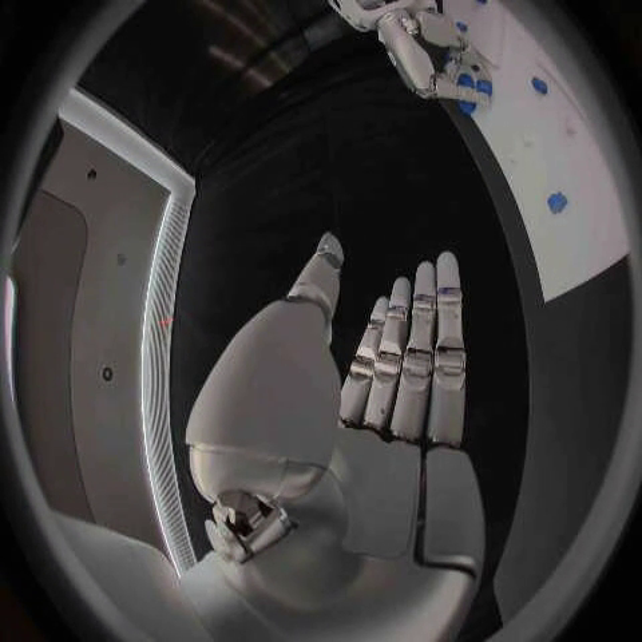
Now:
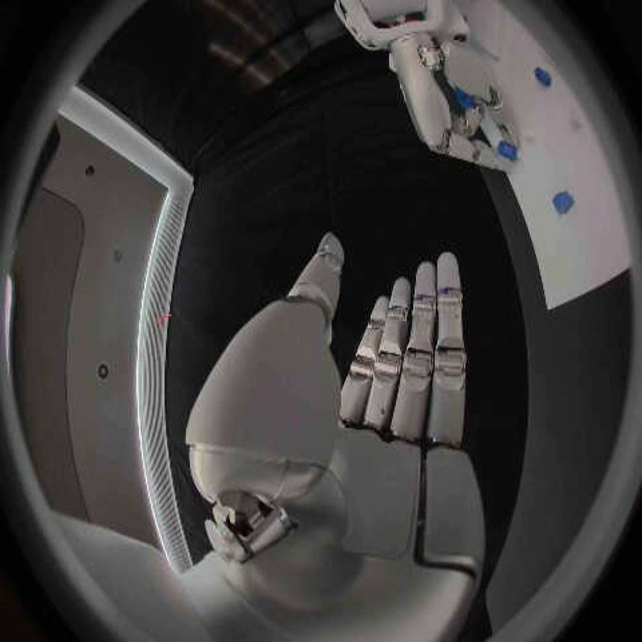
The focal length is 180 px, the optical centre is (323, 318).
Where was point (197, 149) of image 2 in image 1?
[198, 151]
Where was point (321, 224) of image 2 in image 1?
[323, 224]
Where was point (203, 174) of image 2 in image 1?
[205, 177]
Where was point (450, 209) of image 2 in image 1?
[450, 208]
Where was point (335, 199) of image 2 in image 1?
[337, 200]
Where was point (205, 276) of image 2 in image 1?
[209, 277]
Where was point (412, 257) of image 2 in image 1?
[412, 257]
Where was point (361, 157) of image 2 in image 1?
[363, 158]
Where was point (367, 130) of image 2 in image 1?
[368, 131]
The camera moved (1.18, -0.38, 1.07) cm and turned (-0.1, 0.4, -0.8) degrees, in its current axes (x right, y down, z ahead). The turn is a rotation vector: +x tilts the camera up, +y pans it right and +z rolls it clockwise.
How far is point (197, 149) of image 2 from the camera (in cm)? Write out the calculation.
Same point in image 1: (198, 151)
Lens distortion: too large to triangulate
Estimated depth: about 87.3 cm
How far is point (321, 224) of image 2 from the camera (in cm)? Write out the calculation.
Same point in image 1: (323, 224)
Lens distortion: too large to triangulate
Estimated depth: about 60.7 cm
